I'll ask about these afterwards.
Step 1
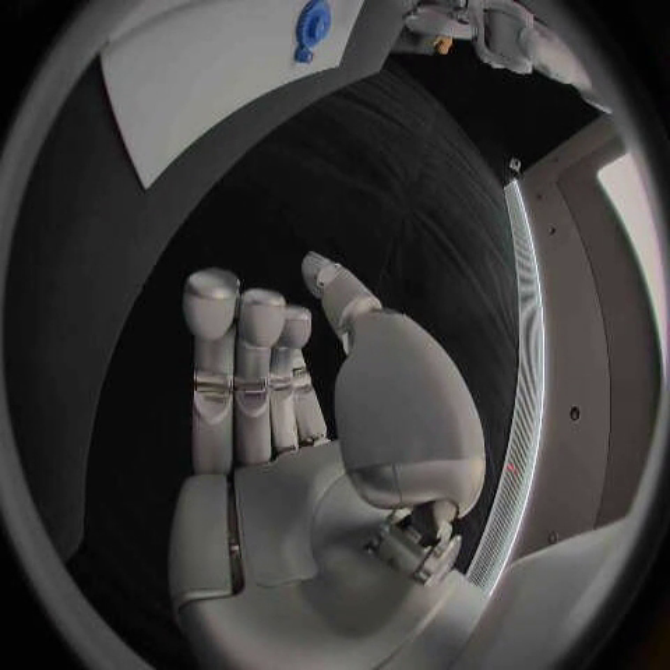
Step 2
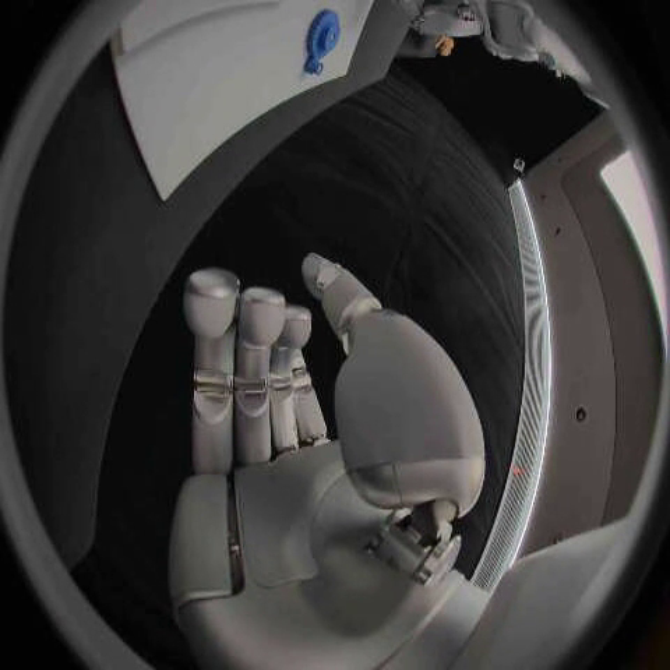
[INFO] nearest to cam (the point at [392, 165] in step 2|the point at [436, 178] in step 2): The point at [392, 165] in step 2.
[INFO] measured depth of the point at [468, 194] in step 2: 1.068m.
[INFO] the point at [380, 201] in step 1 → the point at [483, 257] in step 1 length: 1.009m.
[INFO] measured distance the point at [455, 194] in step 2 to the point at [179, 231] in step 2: 1.514m.
